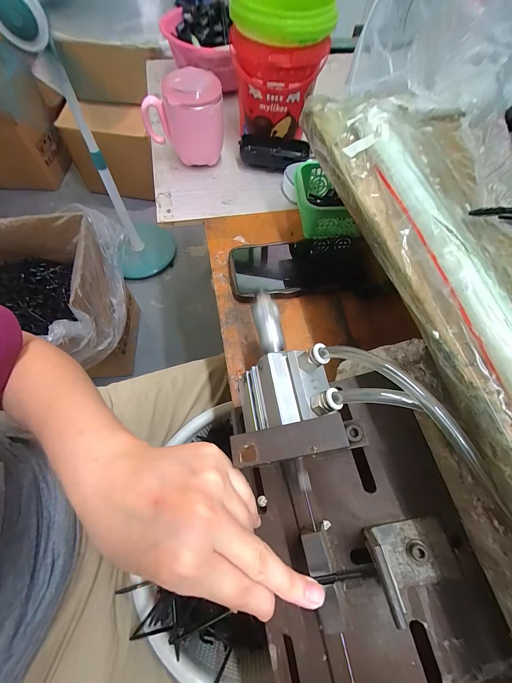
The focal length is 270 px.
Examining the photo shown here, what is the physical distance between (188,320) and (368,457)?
41.76 inches

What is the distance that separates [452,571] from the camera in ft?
0.550

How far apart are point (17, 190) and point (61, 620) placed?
1867 millimetres

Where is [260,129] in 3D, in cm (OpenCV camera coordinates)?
(0.6, -32.2, 43.2)

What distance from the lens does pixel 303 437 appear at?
161mm

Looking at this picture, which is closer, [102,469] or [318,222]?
[102,469]

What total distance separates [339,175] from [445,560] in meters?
0.291

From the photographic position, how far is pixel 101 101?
1208 millimetres

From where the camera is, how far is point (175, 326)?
3.925 ft

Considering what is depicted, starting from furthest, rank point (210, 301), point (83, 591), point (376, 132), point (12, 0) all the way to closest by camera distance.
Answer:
1. point (210, 301)
2. point (12, 0)
3. point (83, 591)
4. point (376, 132)

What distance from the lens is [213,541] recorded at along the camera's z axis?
0.127 meters

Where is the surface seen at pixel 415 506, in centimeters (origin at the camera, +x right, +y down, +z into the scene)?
(11.2, 11.7, 18.9)

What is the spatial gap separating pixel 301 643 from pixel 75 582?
0.281m

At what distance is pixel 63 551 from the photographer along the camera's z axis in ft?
0.901

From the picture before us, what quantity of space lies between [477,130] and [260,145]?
326 mm

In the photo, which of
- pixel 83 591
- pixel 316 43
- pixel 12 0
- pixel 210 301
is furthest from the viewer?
pixel 210 301

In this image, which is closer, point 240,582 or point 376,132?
point 240,582

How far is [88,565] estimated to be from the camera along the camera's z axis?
1.033 feet

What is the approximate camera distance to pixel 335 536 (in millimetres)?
193

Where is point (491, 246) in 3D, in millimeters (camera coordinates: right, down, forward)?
(160, -64, 191)

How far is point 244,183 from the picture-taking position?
1.388 ft

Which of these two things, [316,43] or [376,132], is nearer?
[376,132]

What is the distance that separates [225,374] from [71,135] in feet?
4.829
